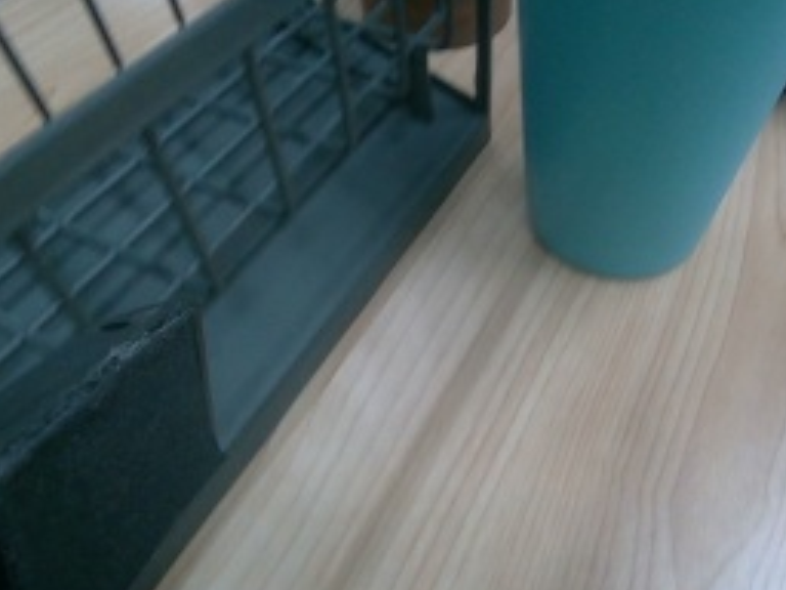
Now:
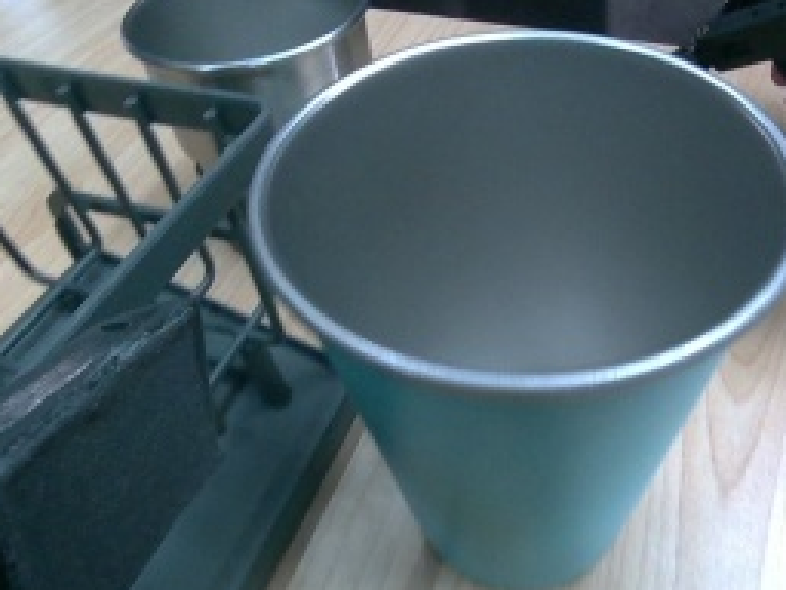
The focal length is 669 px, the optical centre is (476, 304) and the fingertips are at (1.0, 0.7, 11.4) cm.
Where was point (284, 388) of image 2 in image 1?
[430, 110]
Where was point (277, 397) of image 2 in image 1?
[425, 115]
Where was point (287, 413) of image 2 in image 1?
[430, 131]
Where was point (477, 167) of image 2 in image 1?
out of view
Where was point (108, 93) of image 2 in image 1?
out of view
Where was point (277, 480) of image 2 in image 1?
[417, 179]
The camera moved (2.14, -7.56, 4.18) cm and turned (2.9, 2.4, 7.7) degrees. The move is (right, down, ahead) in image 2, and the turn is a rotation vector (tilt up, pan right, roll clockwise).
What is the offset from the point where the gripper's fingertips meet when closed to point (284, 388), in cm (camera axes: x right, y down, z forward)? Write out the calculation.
In image 1: (430, 110)
Lens distortion: small
With the camera's turn undone = (430, 110) rotated by (-2.9, -2.4, -7.7) degrees = (379, 155)
Parallax in y = 155 − 388 = -233 px
Pixels from centre = 155 − 304 = -149 px
Depth = (focal length × move down − pixels from centre × move ahead) / parallax = (669 × (-7.56) − (-149) × 4.18) / (-233) = (-5057.64 − (-622.82)) / (-233) = -4434.82 / (-233) = 19.0 cm
Right of the camera = (x − centre x) × depth / focal length = (284 − 476) × 19.0 / 669 = -5.5 cm
Down from the camera = (y − centre y) × depth / focal length = (388 − 304) × 19.0 / 669 = 2.4 cm
From the fingertips = (right, down, depth) − fingertips = (-5.5, 2.4, 19.0) − (1.0, 0.7, 11.4) = (-6.5, 1.7, 7.6) cm
Would the fingertips close on that exact spot? no
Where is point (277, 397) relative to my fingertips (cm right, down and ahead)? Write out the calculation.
In image 1: (425, 115)
Lens distortion: small
With the camera's turn undone = (425, 115) rotated by (-2.9, -2.4, -7.7) degrees = (375, 160)
Parallax in y = 160 − 397 = -237 px
Pixels from centre = 160 − 304 = -144 px
Depth = (focal length × move down − pixels from centre × move ahead) / parallax = (669 × (-7.56) − (-144) × 4.18) / (-237) = (-5057.64 − (-601.92)) / (-237) = -4455.72 / (-237) = 18.8 cm
Right of the camera = (x − centre x) × depth / focal length = (277 − 476) × 18.8 / 669 = -5.6 cm
Down from the camera = (y − centre y) × depth / focal length = (397 − 304) × 18.8 / 669 = 2.6 cm
From the fingertips = (right, down, depth) − fingertips = (-5.6, 2.6, 18.8) − (1.0, 0.7, 11.4) = (-6.6, 1.9, 7.4) cm
Would the fingertips close on that exact spot? no
